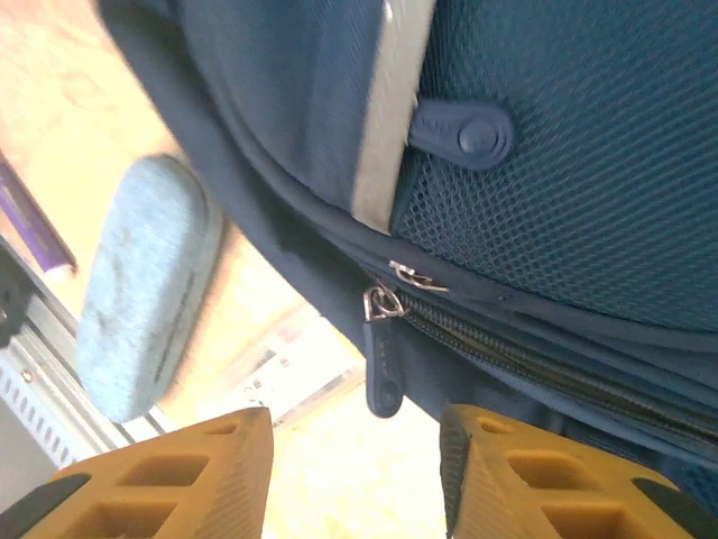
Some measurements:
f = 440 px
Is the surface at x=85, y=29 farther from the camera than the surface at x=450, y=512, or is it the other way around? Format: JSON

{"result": "surface at x=85, y=29"}

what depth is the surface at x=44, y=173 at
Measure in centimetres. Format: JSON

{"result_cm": 28.9}

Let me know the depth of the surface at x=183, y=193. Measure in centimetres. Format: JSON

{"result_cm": 20.5}

